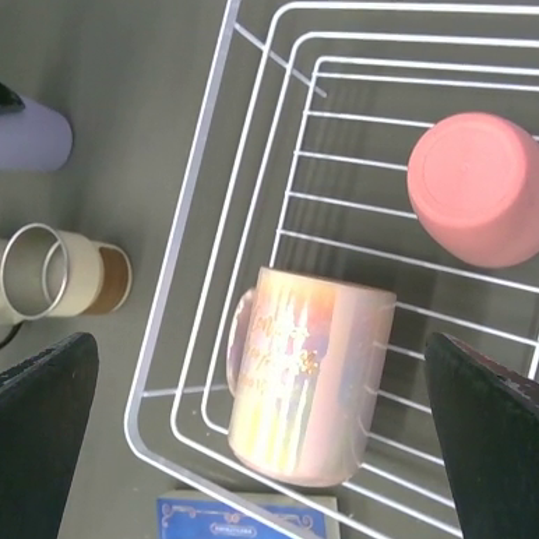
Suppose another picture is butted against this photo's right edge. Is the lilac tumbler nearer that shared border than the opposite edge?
no
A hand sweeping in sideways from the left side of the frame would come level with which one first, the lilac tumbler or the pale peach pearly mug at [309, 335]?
the lilac tumbler
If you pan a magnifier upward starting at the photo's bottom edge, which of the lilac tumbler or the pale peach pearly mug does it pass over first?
the pale peach pearly mug
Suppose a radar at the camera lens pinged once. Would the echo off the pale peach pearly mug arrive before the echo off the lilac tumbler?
yes
